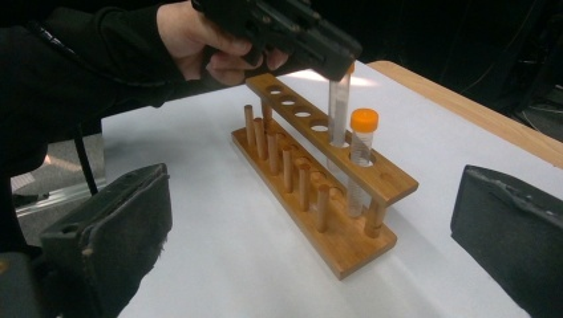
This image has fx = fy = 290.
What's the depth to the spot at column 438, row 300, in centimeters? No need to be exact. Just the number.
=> 24
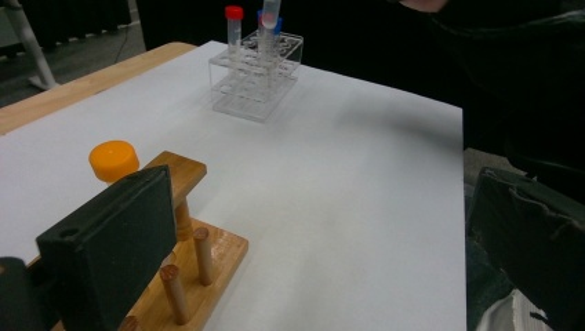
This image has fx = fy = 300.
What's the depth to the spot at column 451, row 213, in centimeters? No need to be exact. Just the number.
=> 32
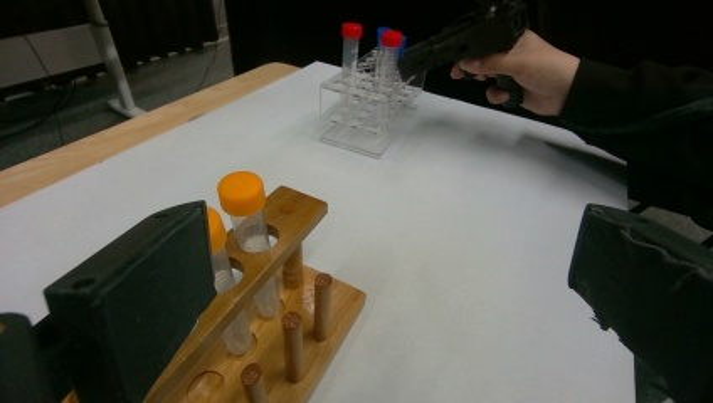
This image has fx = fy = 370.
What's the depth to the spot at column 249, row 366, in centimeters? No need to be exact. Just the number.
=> 16
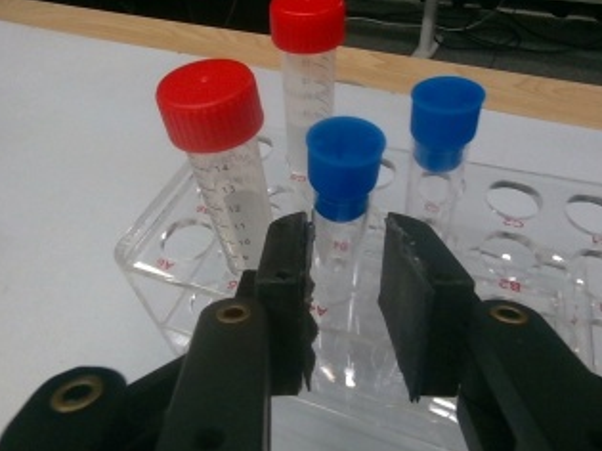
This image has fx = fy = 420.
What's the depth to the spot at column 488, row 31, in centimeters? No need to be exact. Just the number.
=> 170
